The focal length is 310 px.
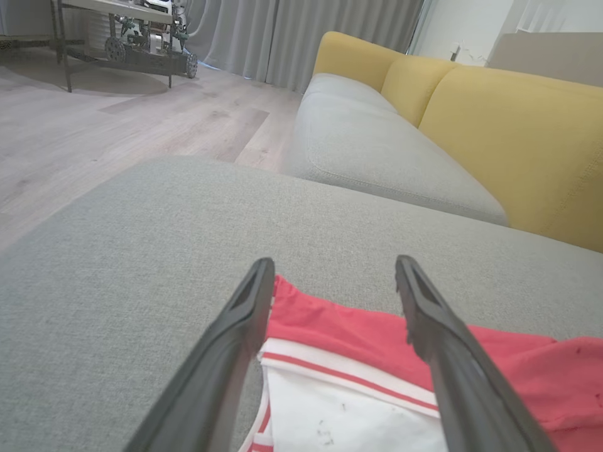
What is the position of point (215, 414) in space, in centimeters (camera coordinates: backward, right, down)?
(-6.2, -1.7, 3.7)

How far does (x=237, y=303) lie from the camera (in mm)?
87

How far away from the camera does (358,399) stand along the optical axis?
18.7 cm

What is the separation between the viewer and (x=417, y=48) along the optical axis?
280.5 centimetres

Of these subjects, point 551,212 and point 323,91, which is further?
point 323,91

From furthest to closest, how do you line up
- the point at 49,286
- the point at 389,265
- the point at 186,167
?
the point at 186,167 → the point at 389,265 → the point at 49,286

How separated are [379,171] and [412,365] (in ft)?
1.782

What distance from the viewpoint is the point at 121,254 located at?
0.282m

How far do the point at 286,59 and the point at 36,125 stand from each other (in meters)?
2.554

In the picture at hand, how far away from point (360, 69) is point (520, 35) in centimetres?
128.4

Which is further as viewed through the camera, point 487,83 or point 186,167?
point 487,83

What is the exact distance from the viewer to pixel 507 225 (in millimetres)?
730

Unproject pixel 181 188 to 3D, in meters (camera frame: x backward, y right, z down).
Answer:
(-0.399, -0.150, -0.048)

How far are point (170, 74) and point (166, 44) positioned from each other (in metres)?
0.361

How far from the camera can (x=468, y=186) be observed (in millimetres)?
747

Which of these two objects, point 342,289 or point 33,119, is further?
point 33,119

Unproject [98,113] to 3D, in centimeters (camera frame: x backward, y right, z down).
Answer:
(-151.3, -96.4, -53.4)

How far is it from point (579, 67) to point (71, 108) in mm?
2135

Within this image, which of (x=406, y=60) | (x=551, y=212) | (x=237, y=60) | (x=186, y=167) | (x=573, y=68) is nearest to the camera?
(x=186, y=167)

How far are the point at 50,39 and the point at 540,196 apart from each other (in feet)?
8.995

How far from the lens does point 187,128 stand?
5.292 ft

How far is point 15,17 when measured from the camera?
1.710 metres

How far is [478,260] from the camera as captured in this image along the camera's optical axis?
376 millimetres
